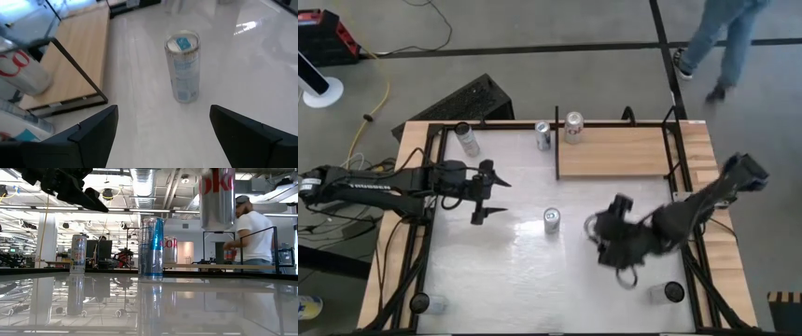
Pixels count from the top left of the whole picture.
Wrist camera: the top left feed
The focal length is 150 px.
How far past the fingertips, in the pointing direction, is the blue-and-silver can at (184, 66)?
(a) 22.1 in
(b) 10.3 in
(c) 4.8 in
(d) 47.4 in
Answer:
c
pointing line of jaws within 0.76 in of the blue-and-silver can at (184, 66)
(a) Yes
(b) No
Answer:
b
